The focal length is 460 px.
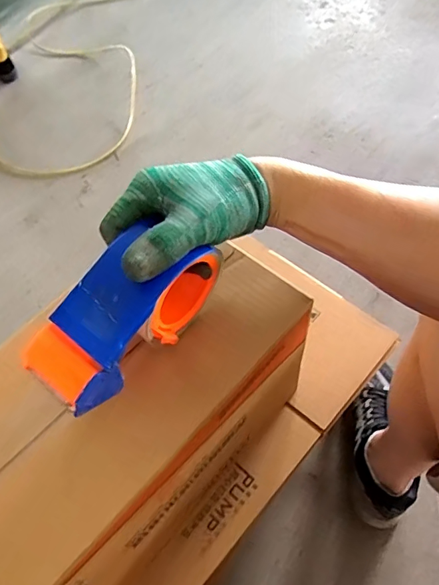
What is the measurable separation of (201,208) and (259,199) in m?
0.050

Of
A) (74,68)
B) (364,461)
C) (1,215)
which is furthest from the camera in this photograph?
(74,68)

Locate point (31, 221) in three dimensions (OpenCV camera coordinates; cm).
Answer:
(-46.8, -17.7, 113.7)

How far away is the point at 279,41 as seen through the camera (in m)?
1.406

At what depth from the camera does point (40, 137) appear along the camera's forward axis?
4.184 ft

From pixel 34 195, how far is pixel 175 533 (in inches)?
38.00

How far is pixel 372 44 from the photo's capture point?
4.563ft

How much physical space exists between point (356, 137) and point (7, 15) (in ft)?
4.027

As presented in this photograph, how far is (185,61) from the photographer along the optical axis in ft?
4.406

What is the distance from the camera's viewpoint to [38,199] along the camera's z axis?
117.9 cm

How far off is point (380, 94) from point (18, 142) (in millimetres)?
1051

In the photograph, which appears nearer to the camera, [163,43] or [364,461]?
[364,461]

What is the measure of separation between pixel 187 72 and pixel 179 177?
115.8 centimetres

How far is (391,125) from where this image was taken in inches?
52.59

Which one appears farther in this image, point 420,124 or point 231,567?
point 420,124

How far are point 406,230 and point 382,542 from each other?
61.7 centimetres

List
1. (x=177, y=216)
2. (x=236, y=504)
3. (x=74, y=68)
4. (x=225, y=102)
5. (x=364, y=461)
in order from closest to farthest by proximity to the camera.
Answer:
(x=177, y=216)
(x=236, y=504)
(x=364, y=461)
(x=225, y=102)
(x=74, y=68)

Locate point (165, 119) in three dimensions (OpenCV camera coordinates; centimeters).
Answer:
(-14.3, -46.3, 121.7)

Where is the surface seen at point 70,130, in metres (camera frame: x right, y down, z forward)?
(-0.421, -0.456, 1.285)

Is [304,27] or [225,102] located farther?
[304,27]

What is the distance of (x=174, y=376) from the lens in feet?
1.225

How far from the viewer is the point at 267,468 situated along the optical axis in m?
0.530

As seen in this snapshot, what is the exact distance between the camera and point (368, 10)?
145.8cm
